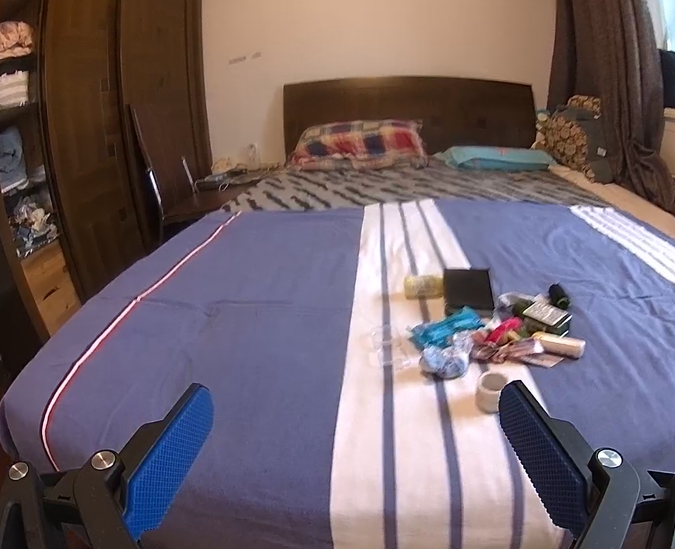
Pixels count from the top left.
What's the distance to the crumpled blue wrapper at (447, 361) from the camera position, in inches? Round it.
14 in.
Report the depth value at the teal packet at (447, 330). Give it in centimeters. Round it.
40 cm.
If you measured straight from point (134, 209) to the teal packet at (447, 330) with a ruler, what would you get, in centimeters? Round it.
165 cm.
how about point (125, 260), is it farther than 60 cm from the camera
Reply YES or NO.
YES.
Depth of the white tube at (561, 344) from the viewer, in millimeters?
340 mm.
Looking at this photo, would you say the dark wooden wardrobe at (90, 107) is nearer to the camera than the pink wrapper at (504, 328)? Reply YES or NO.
NO.
